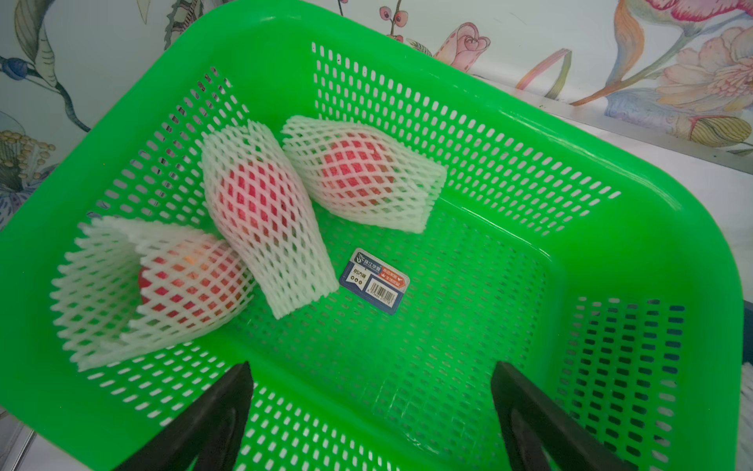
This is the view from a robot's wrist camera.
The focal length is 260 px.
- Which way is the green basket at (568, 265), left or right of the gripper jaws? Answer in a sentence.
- With respect to the fingers, the green basket at (568, 265) is located on the right.
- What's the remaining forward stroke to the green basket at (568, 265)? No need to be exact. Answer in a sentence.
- Moving straight along its axis, the tool tip reaches the level of the green basket at (568, 265) after 13 centimeters.
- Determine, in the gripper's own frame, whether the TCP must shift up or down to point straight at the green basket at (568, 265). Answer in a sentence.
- In the gripper frame, pointing straight at the green basket at (568, 265) requires the gripper to move down.
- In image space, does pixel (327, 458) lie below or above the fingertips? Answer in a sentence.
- In the image, pixel (327, 458) is below the fingertips.
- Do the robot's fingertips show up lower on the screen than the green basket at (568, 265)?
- Yes.
